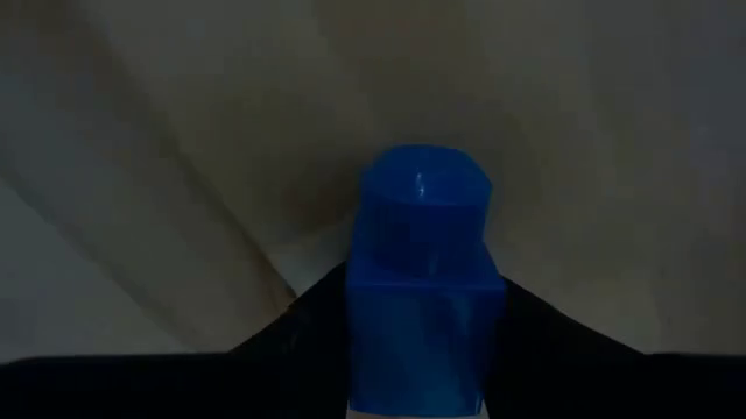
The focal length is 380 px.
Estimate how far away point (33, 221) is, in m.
0.099
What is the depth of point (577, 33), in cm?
7.8
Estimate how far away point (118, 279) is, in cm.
10.6
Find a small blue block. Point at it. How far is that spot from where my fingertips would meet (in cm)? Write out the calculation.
Where the fingertips would meet: at (412, 276), depth ≈ 10.9 cm
Small blue block: at (422, 251), depth ≈ 7.8 cm
Ahead = object depth − fingertip depth = 7.8 − 10.9 = -3.1 cm
Right of the fingertips ≈ -0.1 cm
Down from the fingertips ≈ -1.0 cm
Distance = √(ahead² + right² + down²) = √((-3.1)² + (-0.1)² + (-1.0)²) = 3.3 cm
